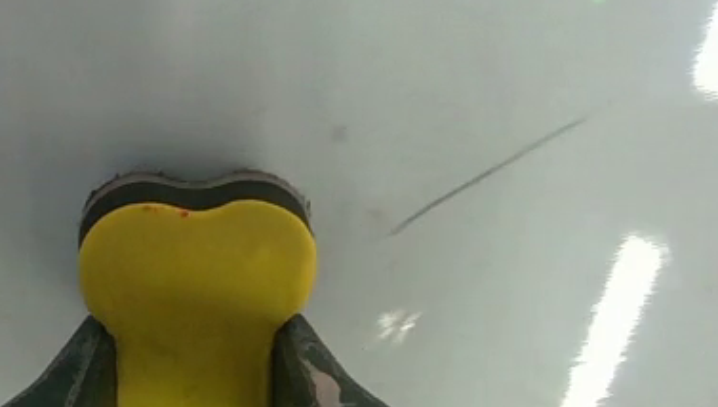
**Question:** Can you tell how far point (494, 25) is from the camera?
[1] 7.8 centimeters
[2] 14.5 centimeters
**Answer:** 2

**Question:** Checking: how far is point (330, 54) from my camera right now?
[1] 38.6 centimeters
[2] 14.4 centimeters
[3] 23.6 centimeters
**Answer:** 2

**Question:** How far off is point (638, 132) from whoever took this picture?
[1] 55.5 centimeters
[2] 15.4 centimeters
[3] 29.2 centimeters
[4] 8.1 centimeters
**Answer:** 2

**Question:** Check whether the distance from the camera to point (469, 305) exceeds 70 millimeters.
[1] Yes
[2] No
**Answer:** 1

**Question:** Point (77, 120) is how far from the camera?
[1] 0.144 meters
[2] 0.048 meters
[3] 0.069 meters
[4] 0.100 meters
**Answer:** 1

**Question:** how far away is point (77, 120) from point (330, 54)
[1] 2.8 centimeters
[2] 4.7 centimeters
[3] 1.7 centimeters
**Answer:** 2

